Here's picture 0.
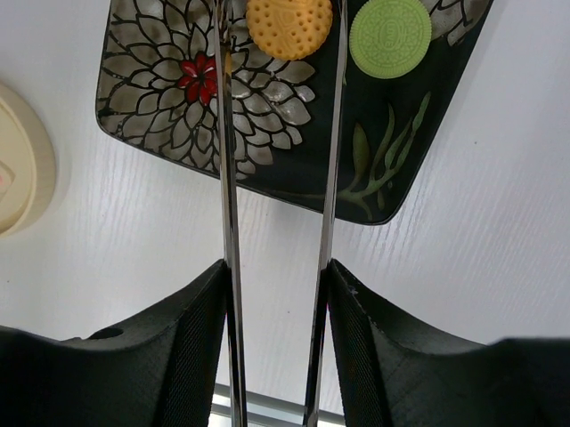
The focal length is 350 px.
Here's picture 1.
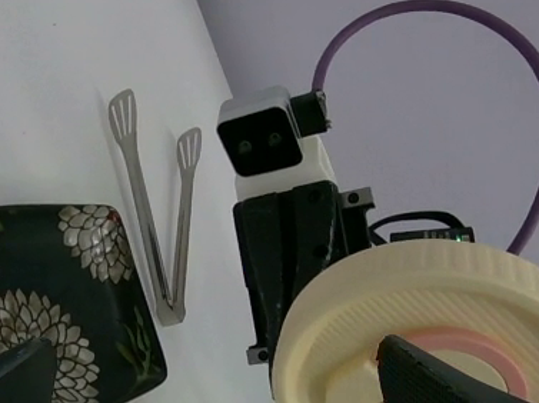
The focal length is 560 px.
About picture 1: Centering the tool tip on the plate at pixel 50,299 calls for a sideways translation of 14.4 centimeters left.
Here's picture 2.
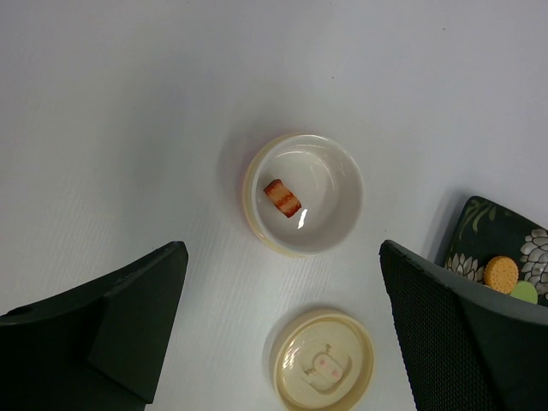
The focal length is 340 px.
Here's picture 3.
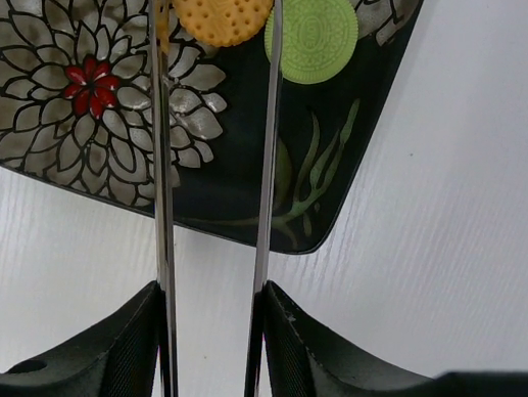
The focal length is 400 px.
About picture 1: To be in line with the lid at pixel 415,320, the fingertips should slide 6.9 centimeters right.
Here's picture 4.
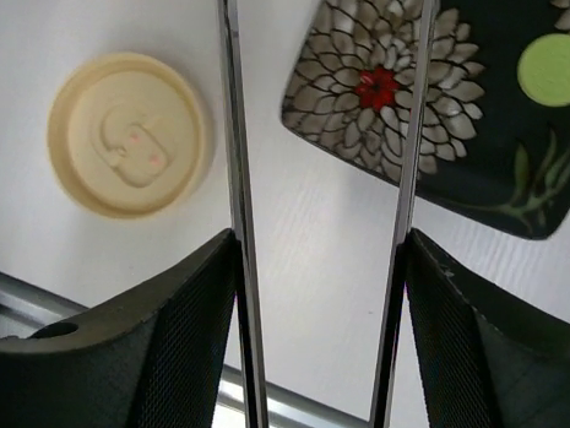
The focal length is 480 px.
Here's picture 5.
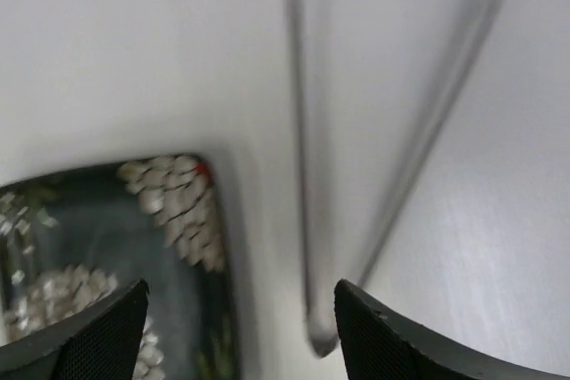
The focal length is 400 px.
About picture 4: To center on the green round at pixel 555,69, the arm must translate right.
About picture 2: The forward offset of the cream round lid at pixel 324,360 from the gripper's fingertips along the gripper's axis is 2.3 centimeters.
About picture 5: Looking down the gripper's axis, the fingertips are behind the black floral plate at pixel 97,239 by 10.3 centimeters.
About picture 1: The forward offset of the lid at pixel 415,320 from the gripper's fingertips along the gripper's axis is 2.9 centimeters.
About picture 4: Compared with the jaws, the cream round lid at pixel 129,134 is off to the left.
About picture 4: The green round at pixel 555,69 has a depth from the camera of 29.8 centimeters.
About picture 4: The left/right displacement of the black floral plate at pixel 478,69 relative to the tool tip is 10.0 centimeters right.
